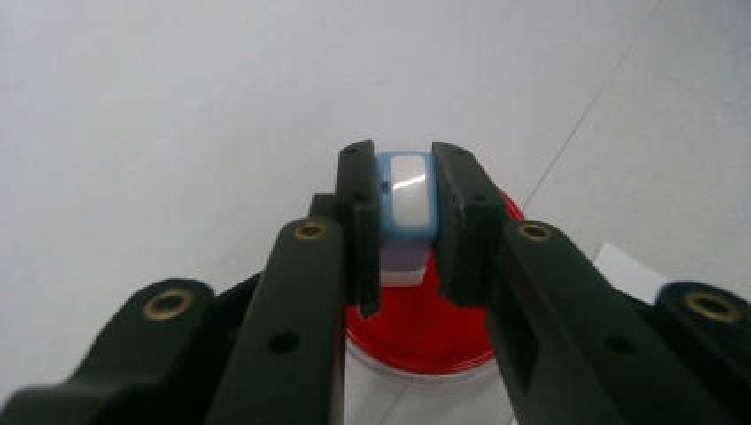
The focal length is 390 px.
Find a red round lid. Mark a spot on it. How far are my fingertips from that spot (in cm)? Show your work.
Where the fingertips would meet: pixel (392, 196), depth ≈ 10.8 cm
Red round lid: pixel (424, 337), depth ≈ 12.3 cm
Ahead = object depth − fingertip depth = 12.3 − 10.8 = 1.5 cm
Right of the fingertips ≈ 1.1 cm
Down from the fingertips ≈ 4.5 cm
Straight-line distance = √(ahead² + right² + down²) = √(1.5² + 1.1² + 4.5²) = 4.9 cm
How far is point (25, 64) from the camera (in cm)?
19.2
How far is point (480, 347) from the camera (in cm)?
12.1
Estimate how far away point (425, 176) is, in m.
0.103
